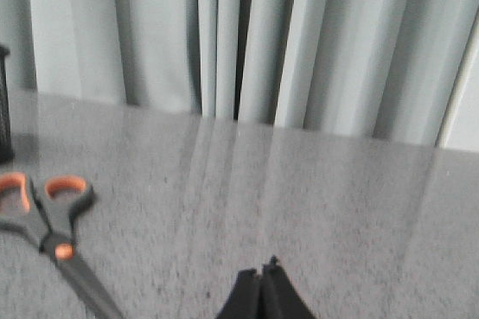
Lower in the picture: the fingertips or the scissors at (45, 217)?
the fingertips

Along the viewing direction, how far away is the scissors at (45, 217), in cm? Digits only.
30.7

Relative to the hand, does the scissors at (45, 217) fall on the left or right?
left

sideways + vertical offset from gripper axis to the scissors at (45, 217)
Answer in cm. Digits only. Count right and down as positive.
-15.4, 5.9

